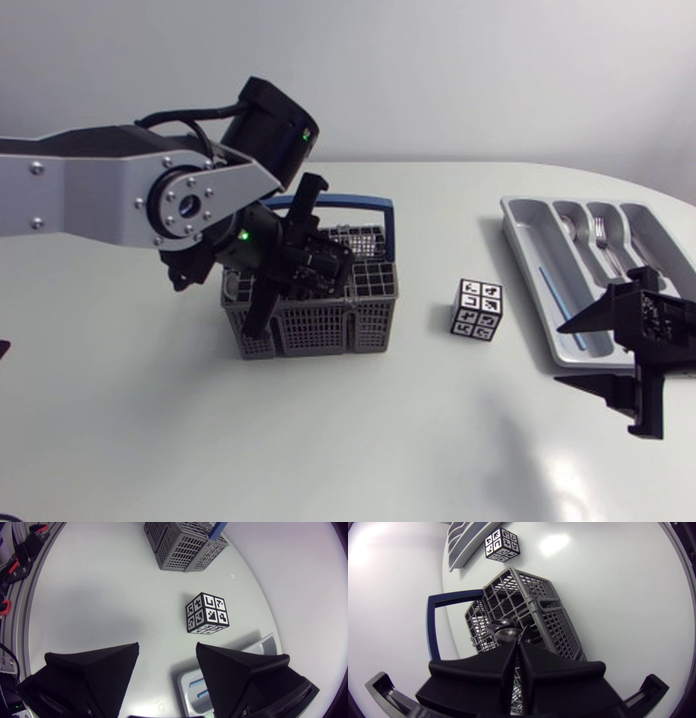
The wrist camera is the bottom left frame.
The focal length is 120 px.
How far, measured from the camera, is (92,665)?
0.157ft

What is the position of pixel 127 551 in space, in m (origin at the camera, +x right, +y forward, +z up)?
(-0.103, 0.270, 0.157)

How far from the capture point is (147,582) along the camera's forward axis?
0.255 metres

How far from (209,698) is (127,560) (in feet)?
1.136

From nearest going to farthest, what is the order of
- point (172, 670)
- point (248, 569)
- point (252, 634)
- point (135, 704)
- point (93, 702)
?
point (93, 702), point (135, 704), point (172, 670), point (252, 634), point (248, 569)

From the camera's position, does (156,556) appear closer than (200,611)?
No

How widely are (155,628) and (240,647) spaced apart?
238 millimetres

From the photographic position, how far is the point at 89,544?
0.235 metres

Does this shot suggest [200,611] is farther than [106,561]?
No

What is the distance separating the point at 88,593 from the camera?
0.642 ft

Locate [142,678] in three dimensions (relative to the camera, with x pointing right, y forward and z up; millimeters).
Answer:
(-42, 177, -105)

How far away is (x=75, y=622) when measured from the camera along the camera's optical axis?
167mm

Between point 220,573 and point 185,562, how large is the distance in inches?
6.76

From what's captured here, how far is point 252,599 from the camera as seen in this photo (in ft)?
1.380

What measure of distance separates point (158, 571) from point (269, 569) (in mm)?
604

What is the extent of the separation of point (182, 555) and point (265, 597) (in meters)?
0.566

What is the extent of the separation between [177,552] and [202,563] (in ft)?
0.299

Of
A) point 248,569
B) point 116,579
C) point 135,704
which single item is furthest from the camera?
point 248,569

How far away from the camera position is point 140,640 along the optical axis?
202 millimetres

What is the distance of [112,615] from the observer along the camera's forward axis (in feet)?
0.654

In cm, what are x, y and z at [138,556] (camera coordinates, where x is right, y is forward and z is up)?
(-7.4, 27.6, 14.1)

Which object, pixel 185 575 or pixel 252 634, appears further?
pixel 252 634

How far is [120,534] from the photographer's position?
28.9cm
